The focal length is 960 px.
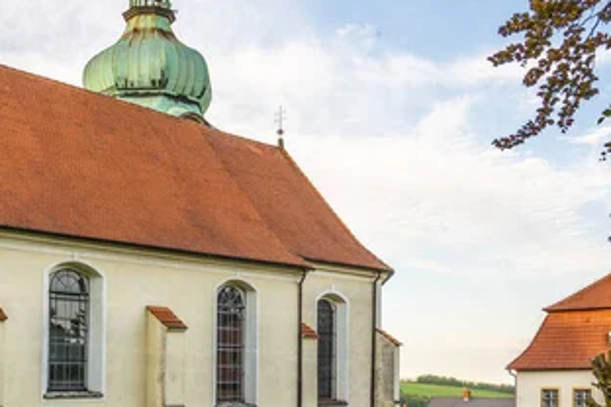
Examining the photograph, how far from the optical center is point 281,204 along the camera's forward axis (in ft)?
84.2

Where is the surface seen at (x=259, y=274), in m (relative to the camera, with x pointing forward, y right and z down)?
(22.16, -1.07, 1.65)

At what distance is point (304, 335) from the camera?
2315 cm

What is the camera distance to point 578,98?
7108mm

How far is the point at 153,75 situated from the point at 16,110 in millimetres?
9451

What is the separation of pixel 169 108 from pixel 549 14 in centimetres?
2320

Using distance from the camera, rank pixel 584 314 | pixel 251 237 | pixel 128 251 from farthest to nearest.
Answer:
pixel 584 314
pixel 251 237
pixel 128 251

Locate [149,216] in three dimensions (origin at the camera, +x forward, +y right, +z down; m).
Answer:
(20.12, -3.30, 0.27)

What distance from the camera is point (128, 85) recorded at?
29035mm

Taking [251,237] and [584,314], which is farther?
[584,314]

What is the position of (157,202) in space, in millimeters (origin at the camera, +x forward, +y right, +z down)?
(20762, -3232, -23)

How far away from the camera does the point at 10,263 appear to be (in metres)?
17.0

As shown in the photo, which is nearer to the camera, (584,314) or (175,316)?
(175,316)

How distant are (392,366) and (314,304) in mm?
3512

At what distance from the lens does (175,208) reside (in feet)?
69.4

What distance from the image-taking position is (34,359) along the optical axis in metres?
17.2

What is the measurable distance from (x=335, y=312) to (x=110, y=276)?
8.26 meters

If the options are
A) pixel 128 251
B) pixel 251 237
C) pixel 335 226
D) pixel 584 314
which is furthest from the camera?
pixel 584 314

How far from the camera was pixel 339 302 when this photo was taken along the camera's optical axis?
2546 cm

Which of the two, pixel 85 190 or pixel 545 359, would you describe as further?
pixel 545 359

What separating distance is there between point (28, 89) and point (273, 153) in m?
9.07

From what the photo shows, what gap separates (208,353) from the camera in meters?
20.9

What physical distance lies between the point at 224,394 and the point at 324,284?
183 inches
